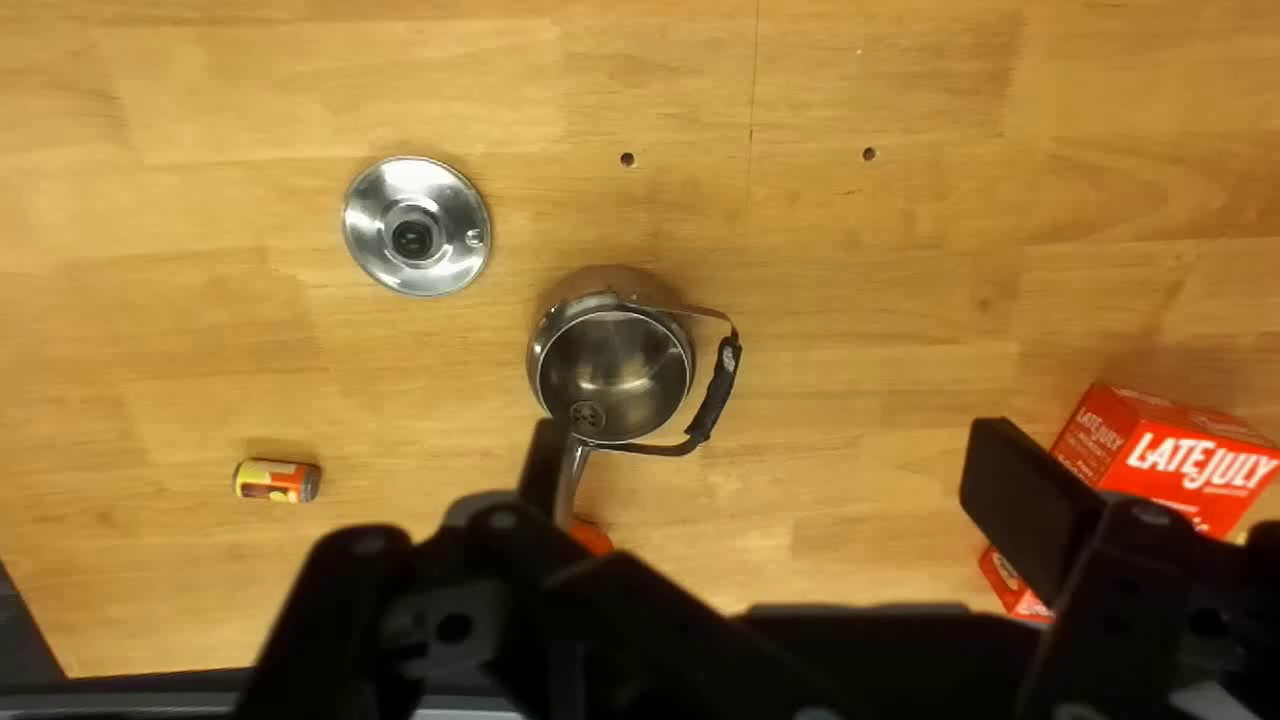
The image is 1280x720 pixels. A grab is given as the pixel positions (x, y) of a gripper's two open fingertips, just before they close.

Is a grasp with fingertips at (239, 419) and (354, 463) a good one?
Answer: No

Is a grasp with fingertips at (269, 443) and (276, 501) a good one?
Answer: Yes

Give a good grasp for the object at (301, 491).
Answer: [[225, 447], [336, 494]]

